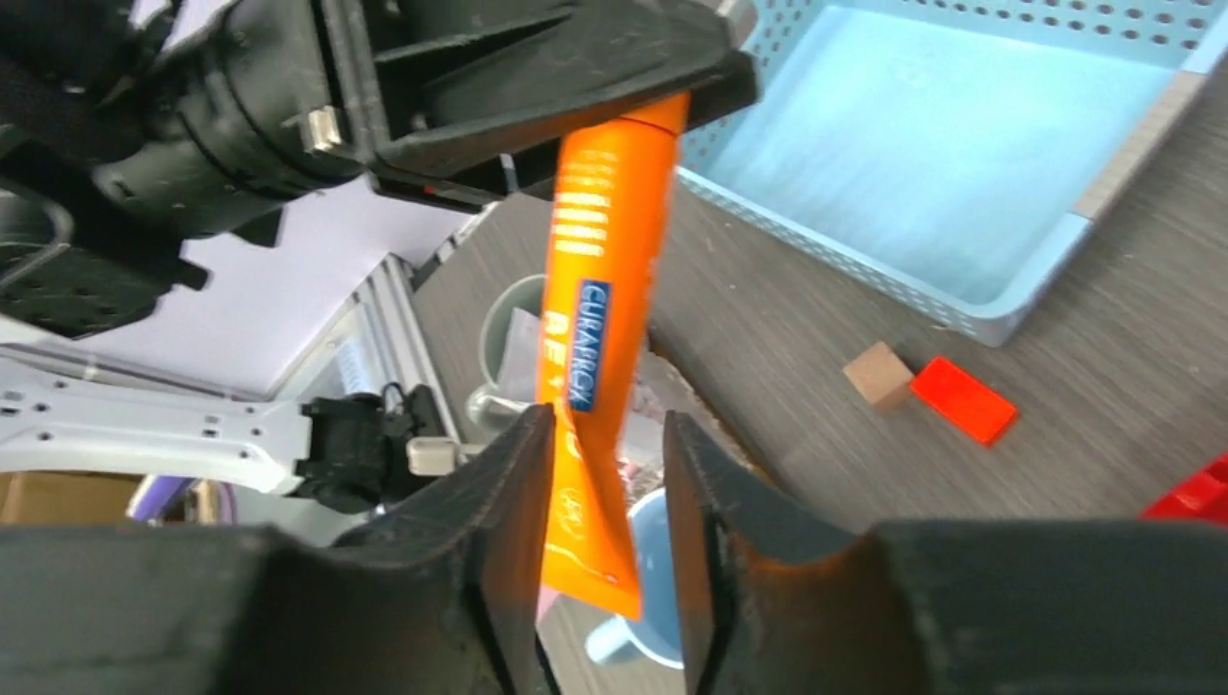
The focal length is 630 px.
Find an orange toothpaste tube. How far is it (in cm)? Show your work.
Location: (620, 155)
Endpoints: (578, 599), (623, 117)
Apparent size = sqrt((623 - 578)^2 + (599 - 117)^2) = 484 px
Real size ≈ 12.2 cm
Distance = focal length * real size / apparent size = 630 * 12.2 / 484 = 15.9 cm
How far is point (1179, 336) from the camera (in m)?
0.323
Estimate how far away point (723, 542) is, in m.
0.083
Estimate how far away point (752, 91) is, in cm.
16.3
